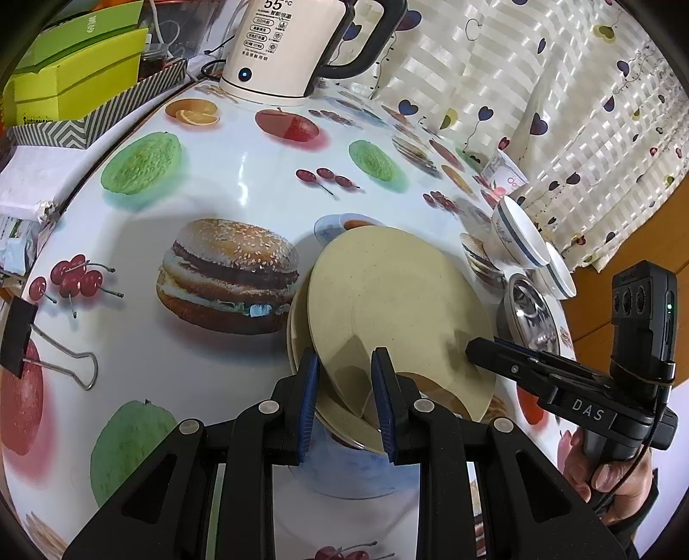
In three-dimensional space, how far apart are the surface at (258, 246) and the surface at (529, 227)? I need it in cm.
38.4 centimeters
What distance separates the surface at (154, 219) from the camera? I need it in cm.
14.9 centimeters
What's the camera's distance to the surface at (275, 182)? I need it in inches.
8.5 inches
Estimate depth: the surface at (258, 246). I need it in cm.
17.9 centimeters
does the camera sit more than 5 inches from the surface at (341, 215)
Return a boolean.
true
